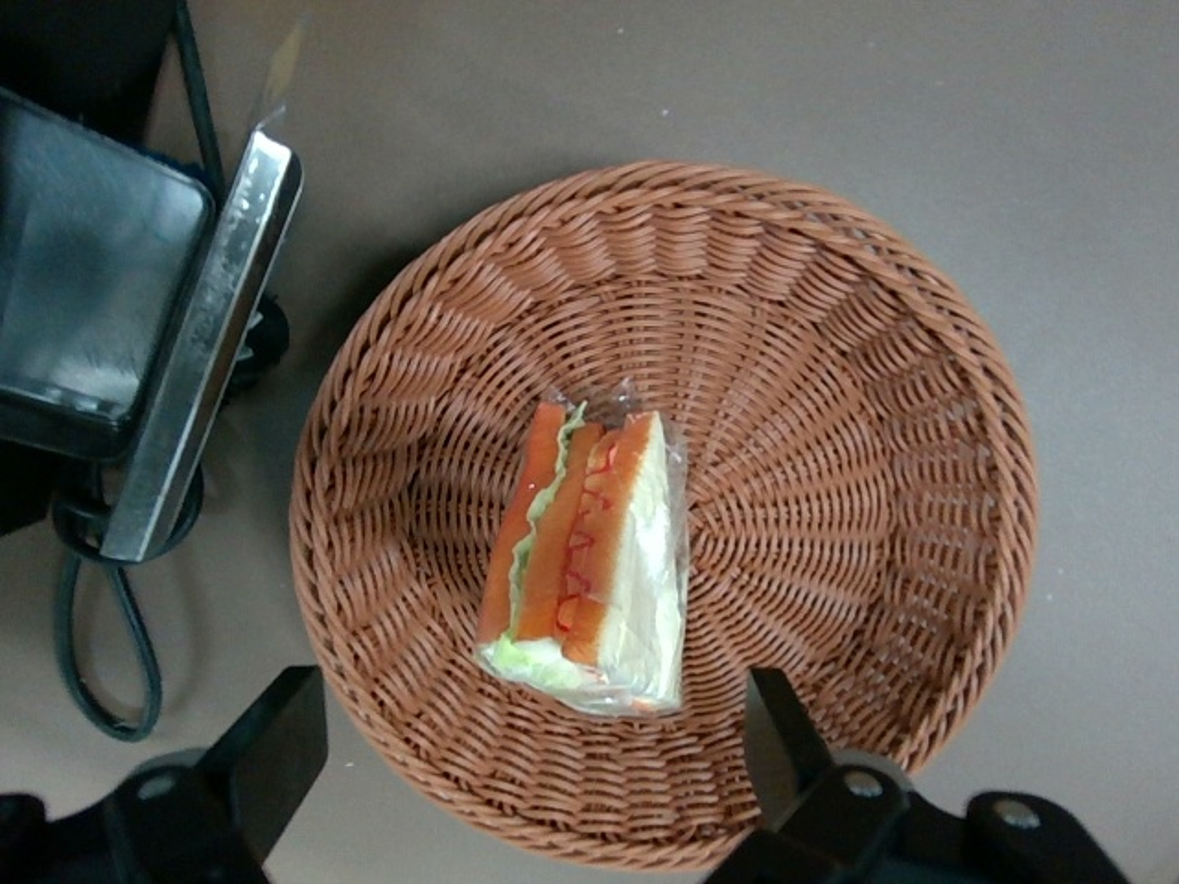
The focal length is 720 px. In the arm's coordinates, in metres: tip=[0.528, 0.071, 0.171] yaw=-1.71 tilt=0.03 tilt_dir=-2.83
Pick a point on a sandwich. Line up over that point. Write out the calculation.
Sandwich: at (586, 560)
Where the gripper would land: (550, 595)
Gap right in the picture ≈ 0.010 m
Gap up in the picture ≈ 0.006 m
Picture right, in the arm's axes = (cos(yaw), sin(yaw)) = (cos(-1.71), sin(-1.71)) = (-0.139, -0.990)
Picture up, in the arm's axes = (-sin(yaw), cos(yaw)) = (0.990, -0.139)
Move = gap right * picture right + gap up * picture up = 0.010 * (-0.139, -0.990) + 0.006 * (0.990, -0.139) = (0.005, -0.011) m
Goal = tip + move = (0.528, 0.071) + (0.005, -0.011) = (0.533, 0.060) m
Length of the move = sqrt(0.005^2 + (-0.011)^2) = 0.012 m
Lined up already (within 0.02 m)? 0.012 < 0.02, so yes
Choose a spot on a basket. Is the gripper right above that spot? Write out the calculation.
Basket: at (866, 479)
Where the gripper would land: (550, 595)
Gap right in the picture ≈ 0.135 m
Gap up in the picture ≈ 0.008 m
Picture right, in the arm's axes = (cos(yaw), sin(yaw)) = (cos(-1.71), sin(-1.71)) = (-0.139, -0.990)
Picture up, in the arm's axes = (-sin(yaw), cos(yaw)) = (0.990, -0.139)
Move = gap right * picture right + gap up * picture up = 0.135 * (-0.139, -0.990) + 0.008 * (0.990, -0.139) = (-0.011, -0.135) m
Goal = tip + move = (0.528, 0.071) + (-0.011, -0.135) = (0.517, -0.064) m
Length of the move = sqrt((-0.011)^2 + (-0.135)^2) = 0.135 m
Lined up (within 0.02 m)? 0.135 >= 0.02, so no
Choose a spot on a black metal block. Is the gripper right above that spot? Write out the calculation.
Black metal block: at (111, 295)
Where the gripper would land: (550, 595)
Gap right in the picture ≈ -0.157 m
Gap up in the picture ≈ 0.091 m
Picture right, in the arm's axes = (cos(yaw), sin(yaw)) = (cos(-1.71), sin(-1.71)) = (-0.139, -0.990)
Picture up, in the arm's axes = (-sin(yaw), cos(yaw)) = (0.990, -0.139)
Move = gap right * picture right + gap up * picture up = -0.157 * (-0.139, -0.990) + 0.091 * (0.990, -0.139) = (0.112, 0.143) m
Goal = tip + move = (0.528, 0.071) + (0.112, 0.143) = (0.640, 0.214) m
Length of the move = sqrt(0.112^2 + 0.143^2) = 0.182 m
Lined up (within 0.02 m)? 0.182 >= 0.02, so no
